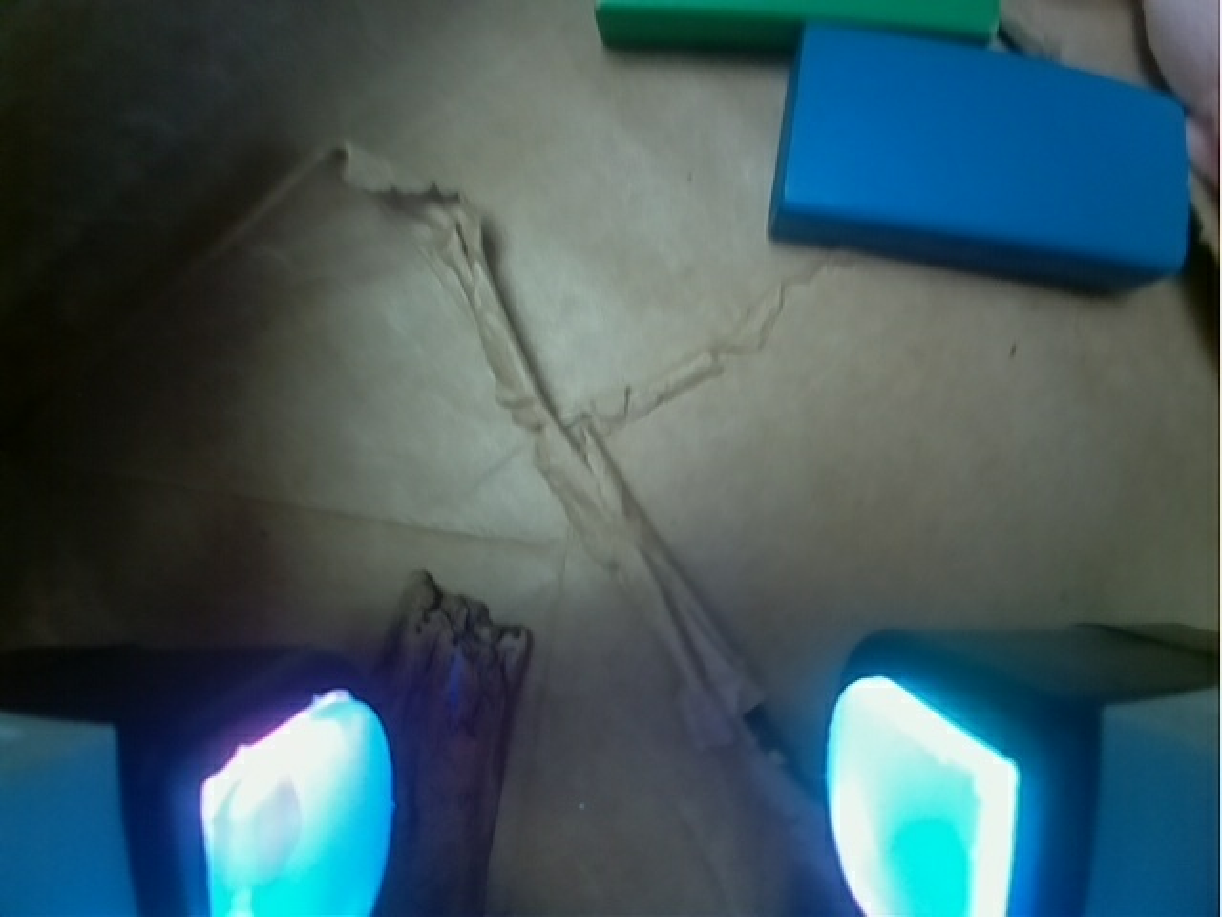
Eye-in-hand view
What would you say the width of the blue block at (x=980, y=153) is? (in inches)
About 1.3 in, judging by the image.
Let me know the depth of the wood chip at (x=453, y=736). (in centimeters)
Around 10.5 cm.
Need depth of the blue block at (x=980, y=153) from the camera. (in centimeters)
8.7 cm or so.
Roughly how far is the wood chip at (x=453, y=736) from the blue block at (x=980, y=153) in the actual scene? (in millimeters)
It comes to 122 mm.
